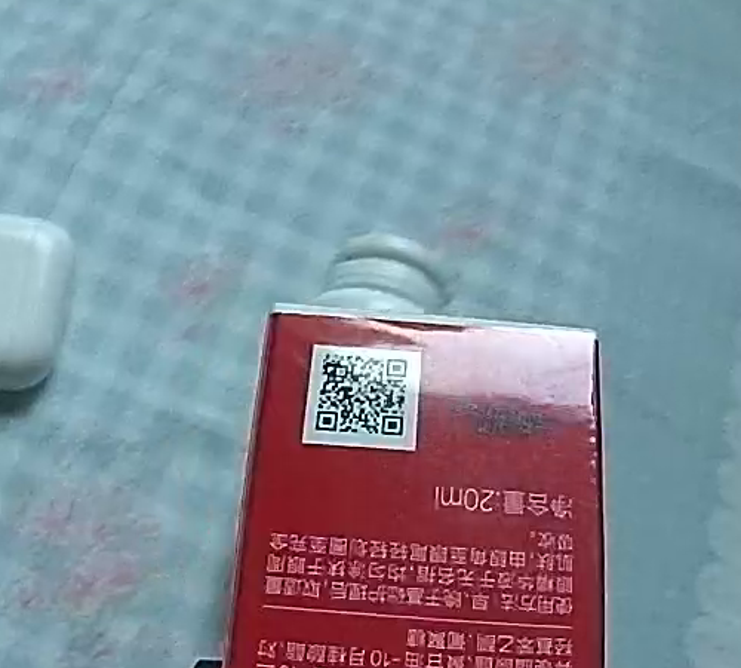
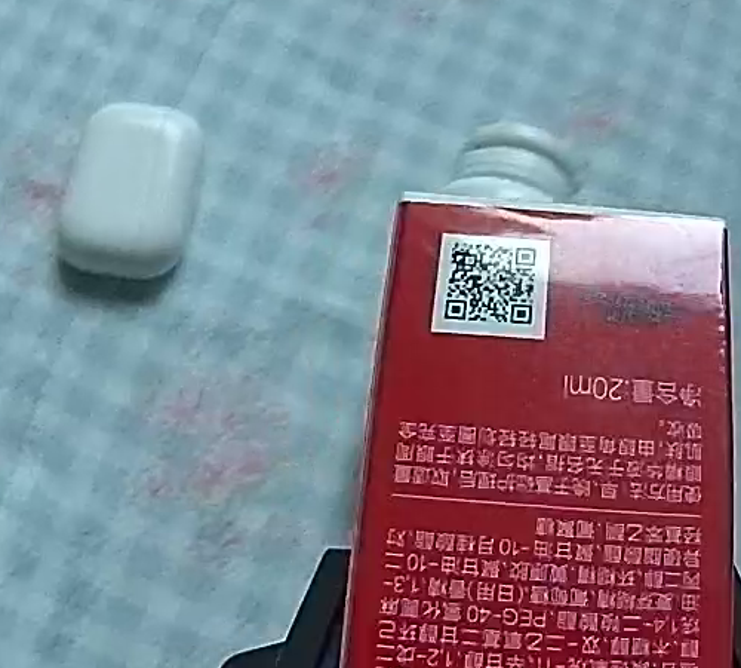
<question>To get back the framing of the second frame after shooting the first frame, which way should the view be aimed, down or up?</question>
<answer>down</answer>
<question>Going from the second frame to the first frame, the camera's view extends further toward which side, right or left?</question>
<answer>right</answer>
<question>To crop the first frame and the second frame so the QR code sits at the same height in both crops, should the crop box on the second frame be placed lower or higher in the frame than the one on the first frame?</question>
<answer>higher</answer>
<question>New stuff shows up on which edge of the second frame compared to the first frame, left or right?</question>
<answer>left</answer>
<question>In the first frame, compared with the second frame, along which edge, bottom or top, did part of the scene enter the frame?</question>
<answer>top</answer>
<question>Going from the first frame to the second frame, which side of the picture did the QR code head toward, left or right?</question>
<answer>right</answer>
